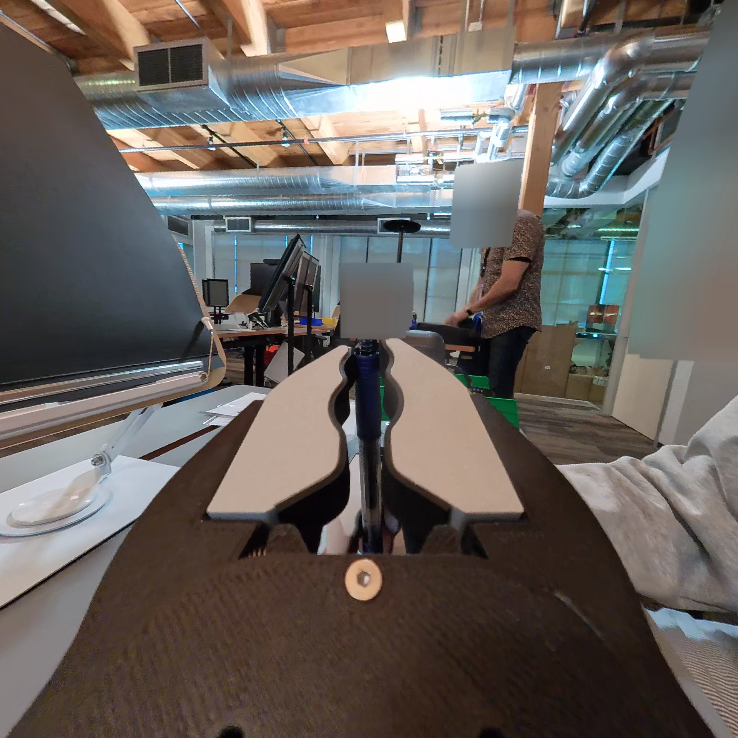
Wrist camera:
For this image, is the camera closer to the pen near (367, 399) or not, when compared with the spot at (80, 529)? Yes
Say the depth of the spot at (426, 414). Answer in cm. 8.8 cm
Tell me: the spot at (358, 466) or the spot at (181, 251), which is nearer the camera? The spot at (358, 466)
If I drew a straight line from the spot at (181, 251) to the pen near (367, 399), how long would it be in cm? 42.5 cm
